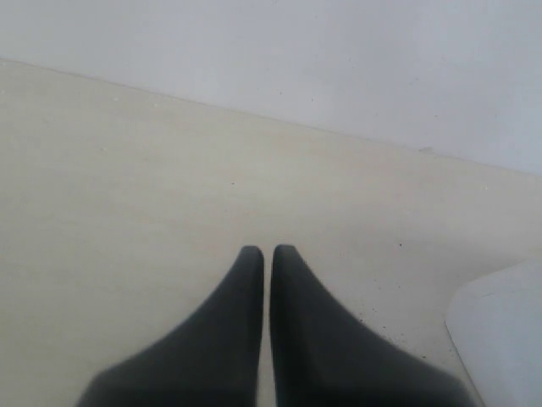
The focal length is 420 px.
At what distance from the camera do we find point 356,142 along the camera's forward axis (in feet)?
2.278

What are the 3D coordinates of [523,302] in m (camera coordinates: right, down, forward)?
(0.203, 0.094, 0.336)

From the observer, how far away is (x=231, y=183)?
505mm

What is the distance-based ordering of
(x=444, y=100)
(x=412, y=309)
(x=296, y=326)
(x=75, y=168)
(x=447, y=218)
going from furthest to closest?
(x=444, y=100) → (x=447, y=218) → (x=75, y=168) → (x=412, y=309) → (x=296, y=326)

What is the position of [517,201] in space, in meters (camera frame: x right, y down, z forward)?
(0.376, 0.025, 0.640)

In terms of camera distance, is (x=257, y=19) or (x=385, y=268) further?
(x=257, y=19)

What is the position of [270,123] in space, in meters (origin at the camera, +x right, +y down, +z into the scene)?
(0.002, -0.100, 0.680)

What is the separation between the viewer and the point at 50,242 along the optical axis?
1.206 ft

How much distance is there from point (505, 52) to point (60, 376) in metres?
0.672

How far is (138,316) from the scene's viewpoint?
1.064 ft

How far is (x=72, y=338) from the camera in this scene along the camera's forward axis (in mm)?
298

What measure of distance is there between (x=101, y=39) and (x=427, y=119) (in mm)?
531

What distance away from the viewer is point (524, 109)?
26.36 inches

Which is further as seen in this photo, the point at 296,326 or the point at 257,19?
the point at 257,19

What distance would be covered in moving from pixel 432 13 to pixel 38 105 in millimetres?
558

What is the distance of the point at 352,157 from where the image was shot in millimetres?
642

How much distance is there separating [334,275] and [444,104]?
0.403 meters

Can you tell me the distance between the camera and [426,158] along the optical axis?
0.696 meters

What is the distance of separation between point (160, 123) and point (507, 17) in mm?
513

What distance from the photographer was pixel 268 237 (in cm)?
43.5

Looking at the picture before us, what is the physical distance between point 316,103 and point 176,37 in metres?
0.240

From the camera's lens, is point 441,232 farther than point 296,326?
Yes

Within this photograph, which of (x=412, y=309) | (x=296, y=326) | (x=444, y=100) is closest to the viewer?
(x=296, y=326)
